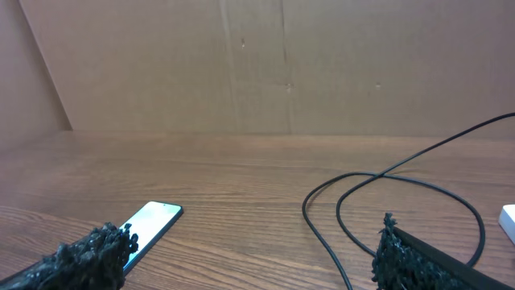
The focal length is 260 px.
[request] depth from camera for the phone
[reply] 15.9 inches
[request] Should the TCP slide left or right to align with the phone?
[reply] left
